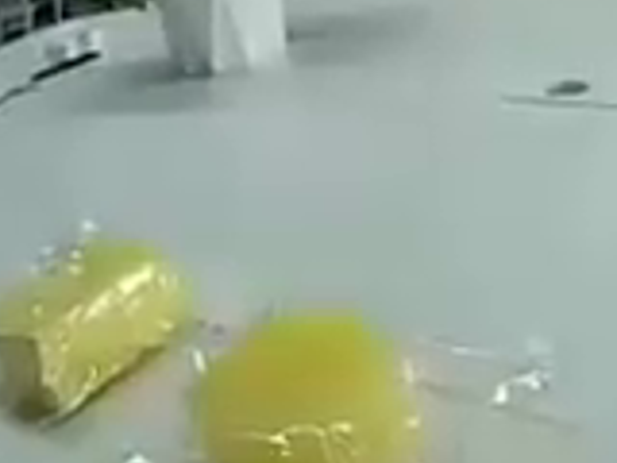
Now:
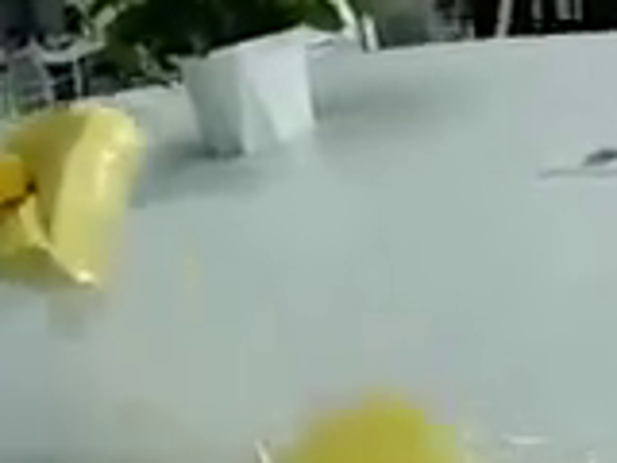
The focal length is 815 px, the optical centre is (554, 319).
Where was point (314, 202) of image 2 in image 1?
[277, 120]
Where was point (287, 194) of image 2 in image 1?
[255, 114]
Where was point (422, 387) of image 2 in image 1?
[368, 299]
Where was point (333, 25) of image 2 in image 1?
out of view
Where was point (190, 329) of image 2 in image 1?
[142, 239]
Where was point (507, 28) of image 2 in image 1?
out of view
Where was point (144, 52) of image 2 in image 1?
out of view
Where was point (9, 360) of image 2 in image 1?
out of view
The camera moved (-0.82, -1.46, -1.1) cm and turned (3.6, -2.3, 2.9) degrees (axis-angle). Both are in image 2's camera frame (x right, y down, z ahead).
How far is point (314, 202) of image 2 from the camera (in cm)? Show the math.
In image 1: (277, 120)
Lens distortion: too large to triangulate
Estimated depth ≈ 66.9 cm
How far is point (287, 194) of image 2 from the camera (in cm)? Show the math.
In image 1: (255, 114)
Lens distortion: too large to triangulate
Estimated depth ≈ 70.6 cm
